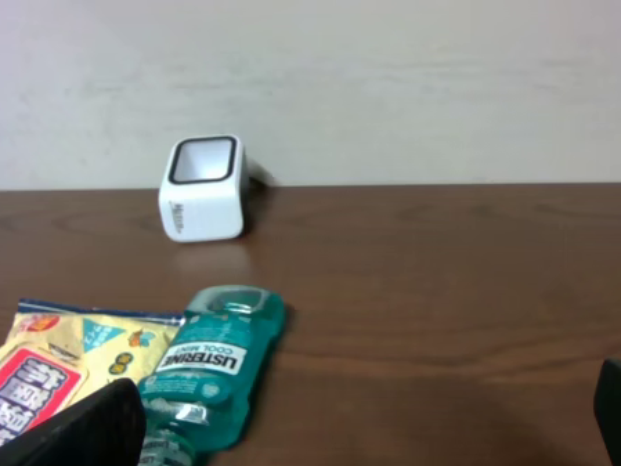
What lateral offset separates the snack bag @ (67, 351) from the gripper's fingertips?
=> Left: 19.9 cm
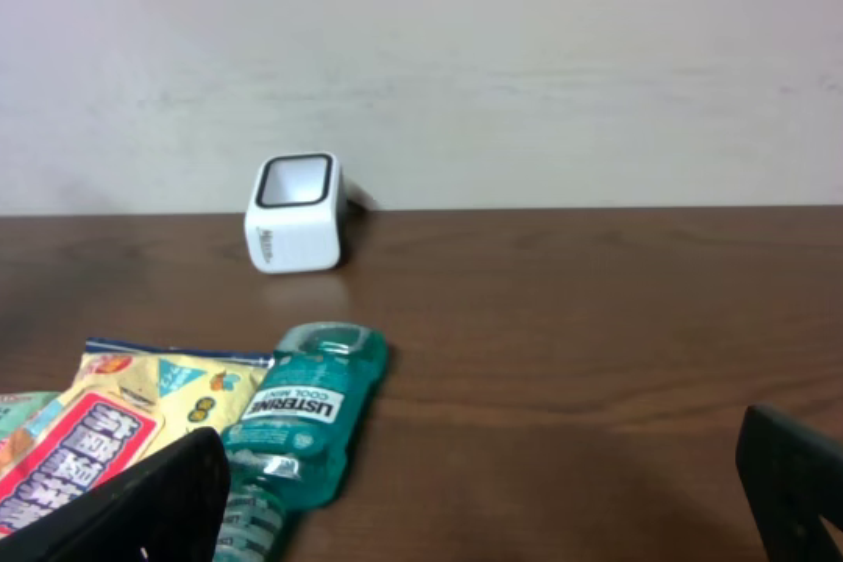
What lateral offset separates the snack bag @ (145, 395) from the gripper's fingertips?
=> Left: 19.7 cm
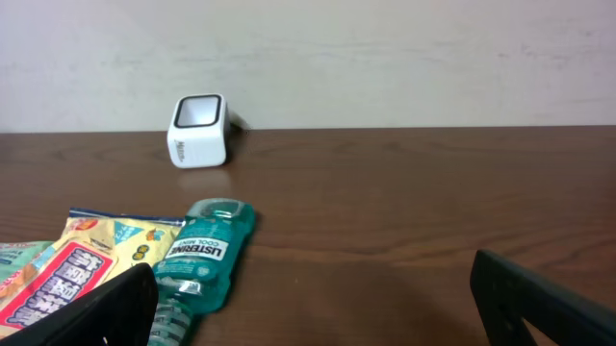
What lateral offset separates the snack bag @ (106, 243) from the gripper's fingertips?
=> Left: 19.7 cm
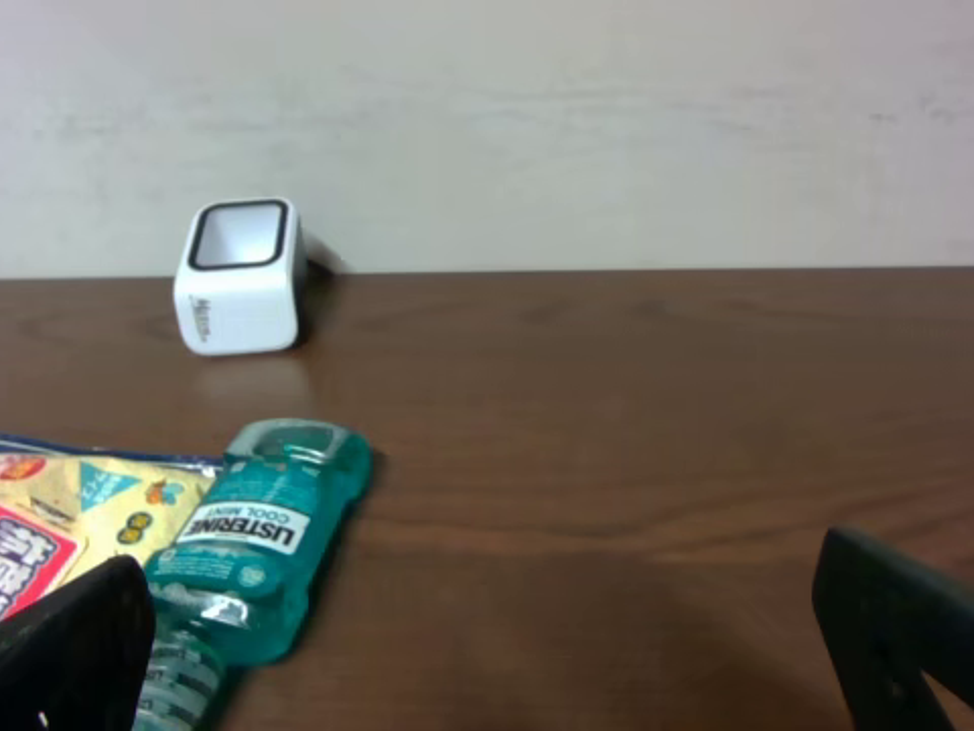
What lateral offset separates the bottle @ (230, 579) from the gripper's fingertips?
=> Left: 9.4 cm
